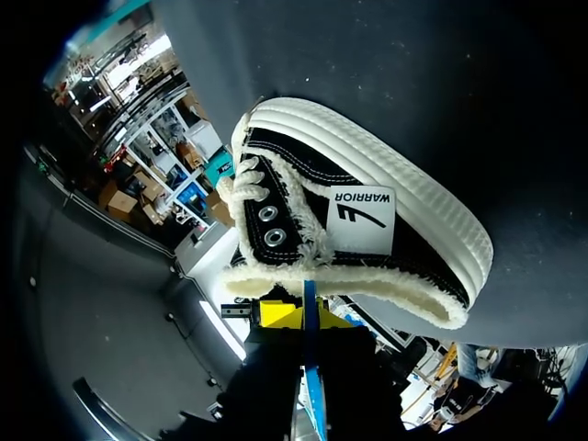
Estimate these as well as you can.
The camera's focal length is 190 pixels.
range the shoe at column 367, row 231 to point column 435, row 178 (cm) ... 5.3
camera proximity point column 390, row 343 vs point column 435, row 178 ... point column 435, row 178
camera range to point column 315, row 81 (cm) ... 9.9
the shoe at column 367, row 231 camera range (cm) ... 9.2
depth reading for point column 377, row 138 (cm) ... 10.2
